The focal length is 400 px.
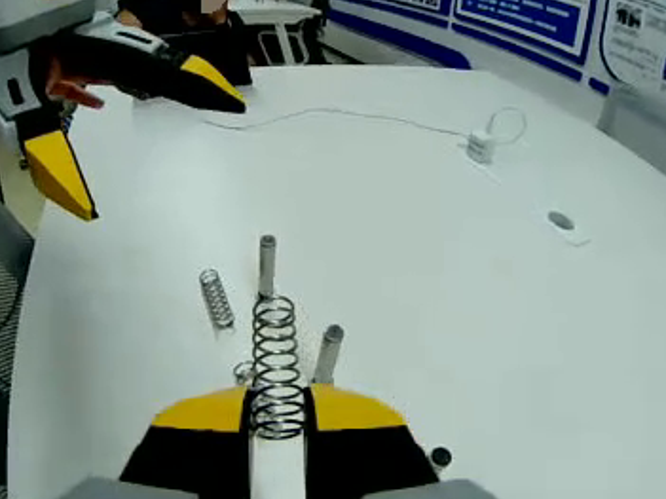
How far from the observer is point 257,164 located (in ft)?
1.585

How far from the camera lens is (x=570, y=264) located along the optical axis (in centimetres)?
39.8

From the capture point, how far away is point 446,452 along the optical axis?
0.223 metres

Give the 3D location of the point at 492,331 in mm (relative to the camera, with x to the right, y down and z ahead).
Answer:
(135, 71, 315)

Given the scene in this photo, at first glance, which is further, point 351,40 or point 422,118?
point 351,40

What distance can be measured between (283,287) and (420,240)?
6.09 inches

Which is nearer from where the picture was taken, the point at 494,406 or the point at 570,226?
the point at 494,406

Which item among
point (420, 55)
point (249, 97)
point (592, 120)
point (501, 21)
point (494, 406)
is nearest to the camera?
point (494, 406)

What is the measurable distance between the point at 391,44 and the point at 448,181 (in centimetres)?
344.3

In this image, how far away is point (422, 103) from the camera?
0.759m

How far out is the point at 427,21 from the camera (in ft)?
9.365

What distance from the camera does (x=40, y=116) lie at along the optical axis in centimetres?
15.2

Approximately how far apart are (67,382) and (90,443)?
5.1cm

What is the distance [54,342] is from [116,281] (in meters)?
0.079

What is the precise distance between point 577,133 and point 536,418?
0.802m

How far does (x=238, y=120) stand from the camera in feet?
1.919

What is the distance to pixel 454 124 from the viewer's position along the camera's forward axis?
0.689 metres

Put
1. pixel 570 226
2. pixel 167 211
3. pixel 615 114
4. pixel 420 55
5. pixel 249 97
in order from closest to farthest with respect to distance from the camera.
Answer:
pixel 167 211, pixel 570 226, pixel 249 97, pixel 615 114, pixel 420 55

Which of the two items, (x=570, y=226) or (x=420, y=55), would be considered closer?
(x=570, y=226)

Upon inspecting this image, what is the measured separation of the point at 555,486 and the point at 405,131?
546 millimetres

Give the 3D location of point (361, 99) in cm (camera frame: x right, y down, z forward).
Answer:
(6.0, -28.6, 73.1)

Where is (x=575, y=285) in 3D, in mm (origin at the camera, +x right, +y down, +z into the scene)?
(261, 46, 370)

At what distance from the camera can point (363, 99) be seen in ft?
2.402
